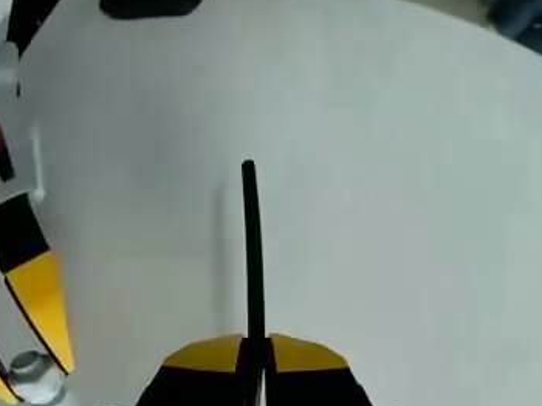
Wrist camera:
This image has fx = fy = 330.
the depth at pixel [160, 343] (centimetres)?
roughly 13.9 centimetres
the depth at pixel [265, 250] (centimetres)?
roughly 17.0 centimetres
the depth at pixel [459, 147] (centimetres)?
roughly 23.6 centimetres
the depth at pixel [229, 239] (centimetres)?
roughly 17.0 centimetres
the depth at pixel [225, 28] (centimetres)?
roughly 25.4 centimetres
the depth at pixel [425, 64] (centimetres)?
roughly 28.5 centimetres
